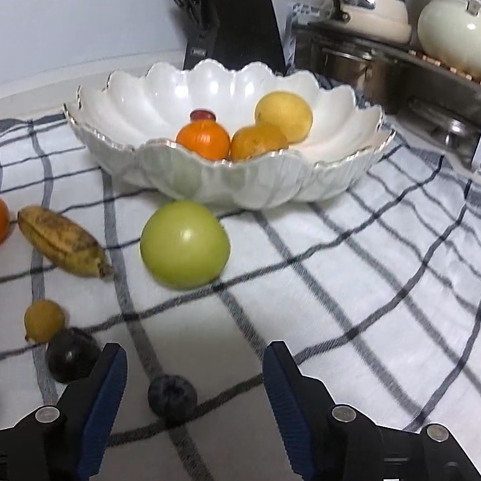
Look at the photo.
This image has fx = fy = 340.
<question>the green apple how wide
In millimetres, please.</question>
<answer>Probably around 46 millimetres.</answer>
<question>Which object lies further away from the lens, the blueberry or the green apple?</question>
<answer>The green apple is further away.</answer>
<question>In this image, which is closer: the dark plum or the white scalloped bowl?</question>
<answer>That would be the dark plum.</answer>
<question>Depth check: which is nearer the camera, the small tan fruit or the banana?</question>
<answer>It's the small tan fruit.</answer>
